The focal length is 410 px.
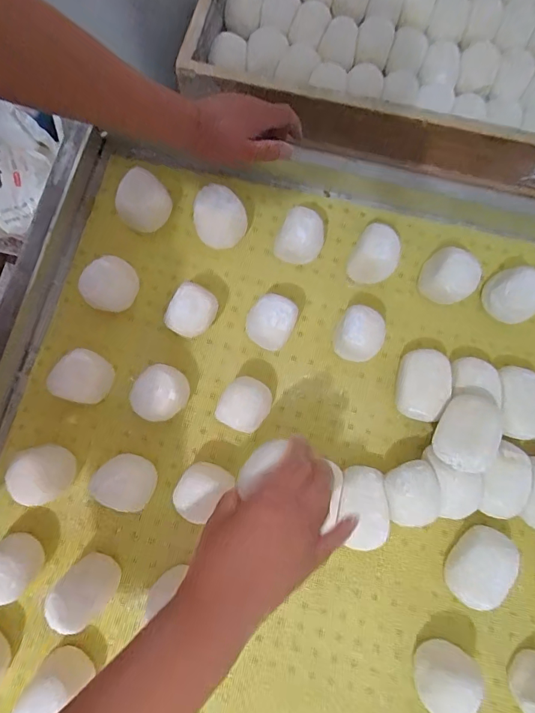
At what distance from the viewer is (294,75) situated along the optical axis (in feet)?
2.058

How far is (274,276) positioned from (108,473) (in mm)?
283

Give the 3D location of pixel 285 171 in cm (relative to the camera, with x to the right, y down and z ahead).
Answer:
(2.1, -22.1, 48.6)

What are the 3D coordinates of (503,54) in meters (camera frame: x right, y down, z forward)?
(0.337, -0.431, 0.581)

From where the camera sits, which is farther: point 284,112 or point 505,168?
point 505,168

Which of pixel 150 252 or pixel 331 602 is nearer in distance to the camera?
pixel 331 602

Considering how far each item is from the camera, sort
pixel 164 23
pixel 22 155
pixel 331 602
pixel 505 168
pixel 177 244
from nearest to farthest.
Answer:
1. pixel 331 602
2. pixel 177 244
3. pixel 505 168
4. pixel 164 23
5. pixel 22 155

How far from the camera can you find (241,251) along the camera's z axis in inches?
19.21

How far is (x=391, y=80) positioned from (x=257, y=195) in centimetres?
29.0

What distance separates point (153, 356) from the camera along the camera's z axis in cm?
48.1

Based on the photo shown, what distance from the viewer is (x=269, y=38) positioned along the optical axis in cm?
59.6

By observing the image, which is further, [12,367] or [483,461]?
[12,367]

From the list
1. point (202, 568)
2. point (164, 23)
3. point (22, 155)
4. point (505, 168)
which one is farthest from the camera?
point (22, 155)

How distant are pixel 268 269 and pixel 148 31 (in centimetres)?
74.7

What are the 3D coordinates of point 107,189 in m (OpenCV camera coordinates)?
(-0.196, -0.204, 0.494)

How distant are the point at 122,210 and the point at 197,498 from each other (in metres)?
0.325

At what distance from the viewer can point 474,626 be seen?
1.405 ft

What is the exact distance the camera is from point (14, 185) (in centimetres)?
117.3

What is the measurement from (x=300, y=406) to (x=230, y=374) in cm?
8.8

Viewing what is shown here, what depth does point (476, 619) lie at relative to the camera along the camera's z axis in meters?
0.430

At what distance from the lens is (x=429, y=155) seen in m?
0.572

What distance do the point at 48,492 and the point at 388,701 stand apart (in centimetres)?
39.5

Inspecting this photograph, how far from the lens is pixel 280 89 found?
0.530 metres
